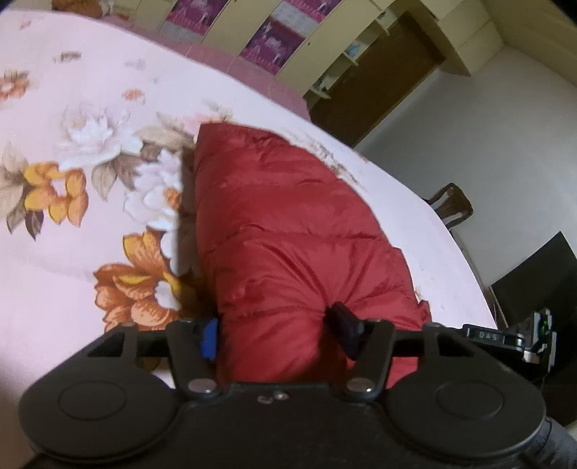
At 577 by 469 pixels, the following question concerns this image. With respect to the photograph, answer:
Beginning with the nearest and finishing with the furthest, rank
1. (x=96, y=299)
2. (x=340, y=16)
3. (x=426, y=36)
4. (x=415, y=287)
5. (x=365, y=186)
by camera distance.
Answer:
(x=96, y=299), (x=415, y=287), (x=365, y=186), (x=340, y=16), (x=426, y=36)

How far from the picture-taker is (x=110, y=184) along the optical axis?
0.158 m

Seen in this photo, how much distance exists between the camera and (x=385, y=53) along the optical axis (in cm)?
217.8

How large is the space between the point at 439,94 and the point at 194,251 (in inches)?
127.94

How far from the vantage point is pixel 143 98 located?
0.779 feet

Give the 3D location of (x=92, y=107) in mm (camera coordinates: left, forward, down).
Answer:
(182, 183, -128)

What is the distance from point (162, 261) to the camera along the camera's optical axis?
15.6 centimetres

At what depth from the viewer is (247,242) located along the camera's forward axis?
0.430 ft

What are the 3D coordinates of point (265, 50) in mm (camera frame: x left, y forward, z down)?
(139, 1828, -1608)

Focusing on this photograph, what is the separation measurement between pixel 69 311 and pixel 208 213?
9.9cm

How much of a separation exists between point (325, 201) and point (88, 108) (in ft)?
0.769

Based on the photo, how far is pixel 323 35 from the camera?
68.35 inches

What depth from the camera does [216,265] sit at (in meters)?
0.134

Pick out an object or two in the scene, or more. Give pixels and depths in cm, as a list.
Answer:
- pink floral sheet (90, 90): 19.0 cm
- wooden chair (451, 206): 197.4 cm

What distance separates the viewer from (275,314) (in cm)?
11.4

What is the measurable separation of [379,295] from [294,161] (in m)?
0.112

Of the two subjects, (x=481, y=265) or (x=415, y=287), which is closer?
(x=415, y=287)

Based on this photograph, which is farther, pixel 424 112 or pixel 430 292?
pixel 424 112
